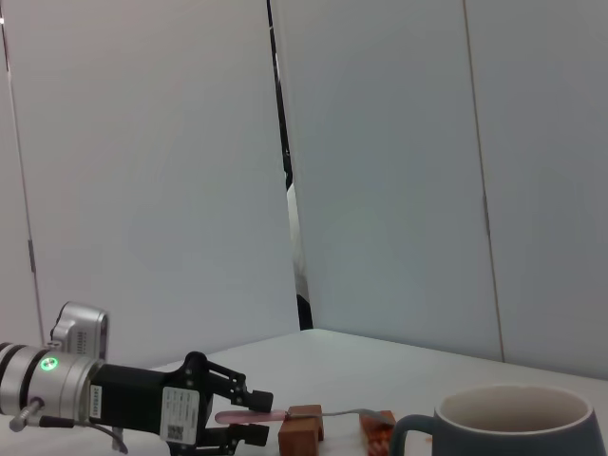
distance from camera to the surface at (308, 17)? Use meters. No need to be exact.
That's 0.92 meters.
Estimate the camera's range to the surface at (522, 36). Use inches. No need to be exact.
Around 25 inches.
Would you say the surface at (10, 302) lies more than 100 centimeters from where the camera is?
no
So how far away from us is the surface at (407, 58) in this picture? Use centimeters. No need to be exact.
It's 77 centimeters away.
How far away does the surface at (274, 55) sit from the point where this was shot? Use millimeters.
About 988 millimeters.
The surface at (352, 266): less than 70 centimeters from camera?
no
